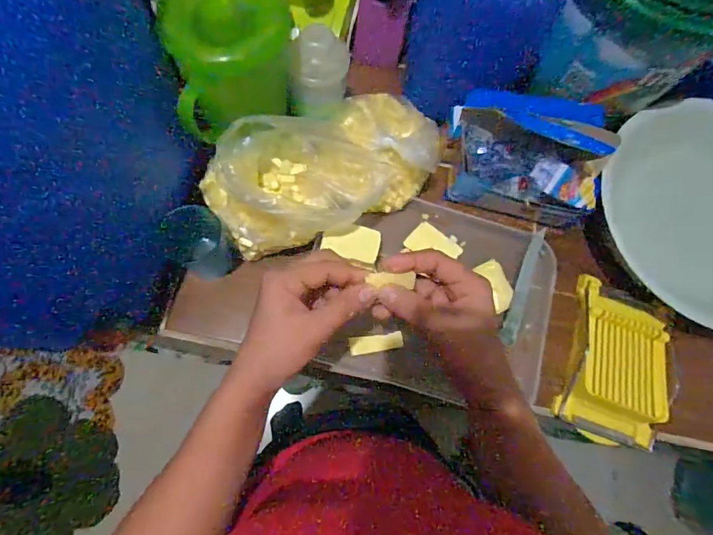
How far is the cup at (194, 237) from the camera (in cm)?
49.9
